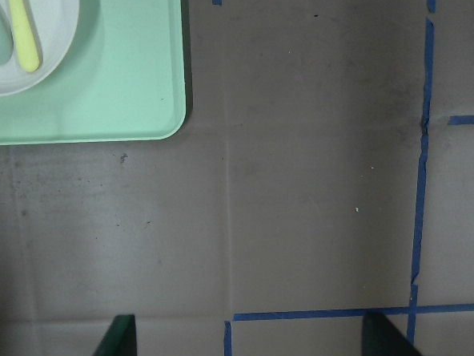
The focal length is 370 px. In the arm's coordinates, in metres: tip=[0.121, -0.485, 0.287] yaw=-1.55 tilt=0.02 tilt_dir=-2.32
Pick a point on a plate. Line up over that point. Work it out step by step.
Plate: at (54, 13)
Where the gripper would land: (227, 207)
Gap right in the picture ≈ -0.183 m
Gap up in the picture ≈ 0.224 m
Picture right, in the arm's axes = (cos(yaw), sin(yaw)) = (cos(-1.55), sin(-1.55)) = (0.021, -1.000)
Picture up, in the arm's axes = (-sin(yaw), cos(yaw)) = (1.000, 0.021)
Move = gap right × picture right + gap up × picture up = -0.183 × (0.021, -1.000) + 0.224 × (1.000, 0.021) = (0.220, 0.188) m
Goal = tip + move = (0.121, -0.485) + (0.220, 0.188) = (0.341, -0.297) m
Length of the move = √(0.220² + 0.188²) = 0.289 m
Lined up before the move (within 0.02 m)? 0.289 ≥ 0.02, so no
